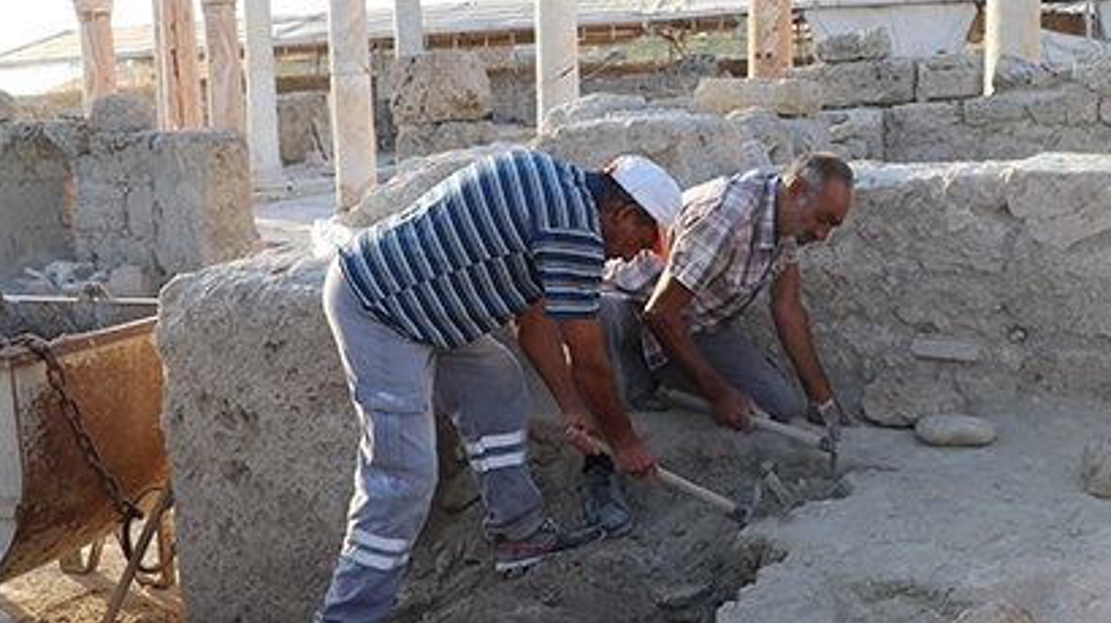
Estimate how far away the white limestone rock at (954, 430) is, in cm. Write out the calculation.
Opposite edges: (913, 429), (997, 431)
Physical size ≈ 27.0 cm
Size in the image = √((997 - 913)² + (431 - 429)²) = 84 px
Focal length ≈ 1480 px
Distance = focal length × physical size / size in the image = 1480 × 27.0 / 84 = 475.7 cm
